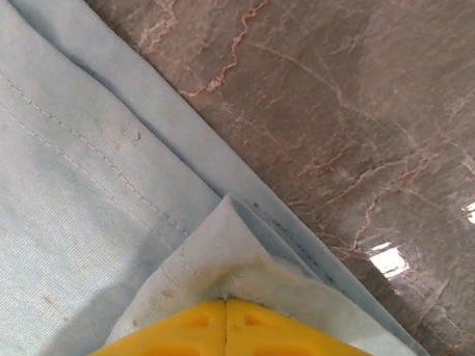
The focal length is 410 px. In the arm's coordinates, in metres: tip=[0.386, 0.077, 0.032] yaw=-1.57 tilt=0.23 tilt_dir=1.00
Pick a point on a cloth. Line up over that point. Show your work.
Cloth: pixel (55, 170)
Going straight down, the gripper lands at: (239, 283)
Offset right in the picture ~ -0.048 m
Offset up in the picture ~ 0.029 m
Picture right, in the arm's axes = (cos(yaw), sin(yaw)) = (cos(-1.57), sin(-1.57)) = (0.001, -1.000)
Picture up, in the arm's axes = (-sin(yaw), cos(yaw)) = (1.000, 0.001)
Move = offset right * picture right + offset up * picture up = -0.048 * (0.001, -1.000) + 0.029 * (1.000, 0.001) = (0.029, 0.048) m
Goal = tip + move = (0.386, 0.077) + (0.029, 0.048) = (0.415, 0.125) m
Distance to move = sqrt(0.029**2 + 0.048**2) = 0.056 m
Lined up before moving (within 0.02 m)? 0.056 >= 0.02, so no
